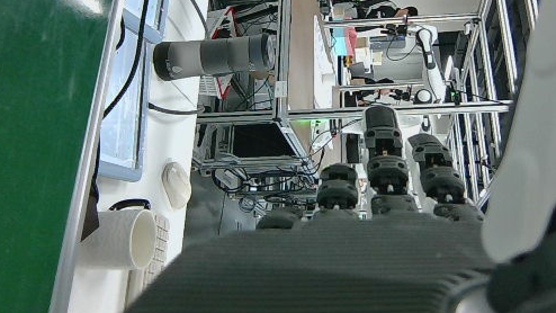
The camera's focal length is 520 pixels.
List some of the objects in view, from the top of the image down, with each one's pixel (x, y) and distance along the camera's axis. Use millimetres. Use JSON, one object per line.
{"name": "gray cylinder", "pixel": [223, 56], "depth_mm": 1033}
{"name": "white computer mouse", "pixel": [176, 181], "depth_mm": 1053}
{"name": "white cup", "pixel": [124, 239], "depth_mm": 728}
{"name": "white keyboard", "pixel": [139, 279], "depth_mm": 870}

